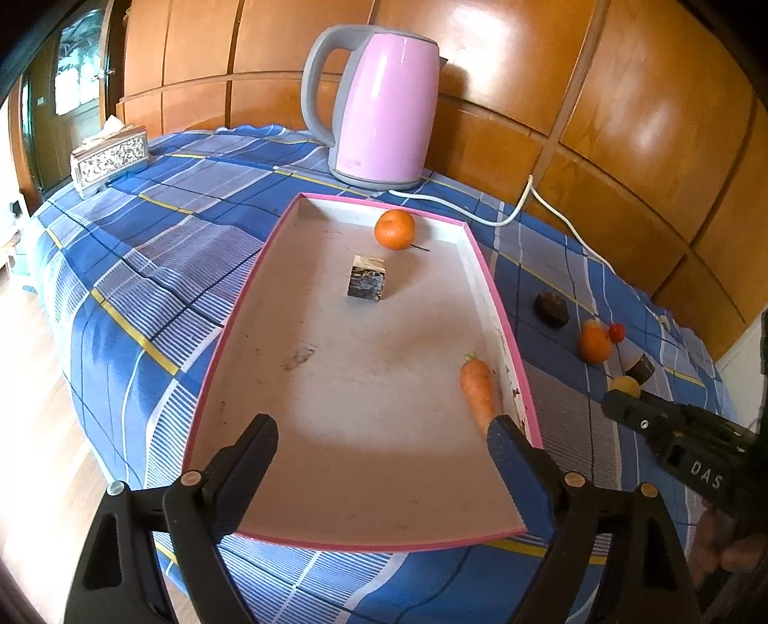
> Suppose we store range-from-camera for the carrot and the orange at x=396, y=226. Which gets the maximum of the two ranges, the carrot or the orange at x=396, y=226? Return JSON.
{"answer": "the orange"}
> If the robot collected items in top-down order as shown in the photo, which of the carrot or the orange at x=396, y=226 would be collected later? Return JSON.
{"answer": "the carrot"}
